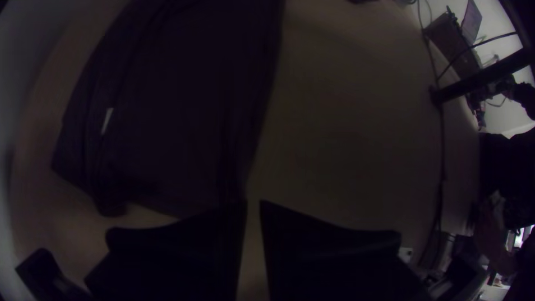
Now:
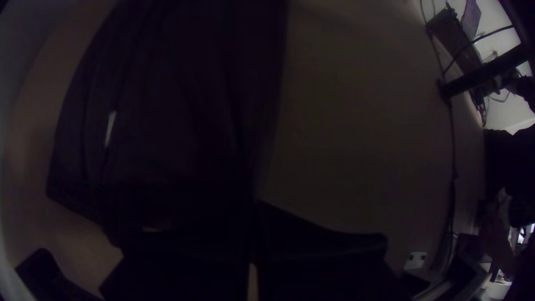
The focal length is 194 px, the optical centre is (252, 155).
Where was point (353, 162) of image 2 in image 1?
[340, 163]
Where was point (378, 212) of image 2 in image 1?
[363, 208]
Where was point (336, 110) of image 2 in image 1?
[326, 118]
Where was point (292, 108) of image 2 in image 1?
[287, 117]
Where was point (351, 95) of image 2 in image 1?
[341, 105]
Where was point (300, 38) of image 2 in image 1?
[297, 53]
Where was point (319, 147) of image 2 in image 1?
[309, 151]
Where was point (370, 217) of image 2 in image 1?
[355, 212]
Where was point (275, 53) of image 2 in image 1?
[274, 68]
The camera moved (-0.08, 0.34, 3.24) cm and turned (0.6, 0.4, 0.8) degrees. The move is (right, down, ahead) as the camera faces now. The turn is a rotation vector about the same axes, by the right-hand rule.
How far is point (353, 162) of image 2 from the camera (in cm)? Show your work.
In image 1: (340, 163)
Lens distortion: too large to triangulate
Depth by eye ~ 16.7 cm
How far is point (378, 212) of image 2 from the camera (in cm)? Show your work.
In image 1: (363, 208)
Lens distortion: too large to triangulate
Depth by eye ~ 16.3 cm
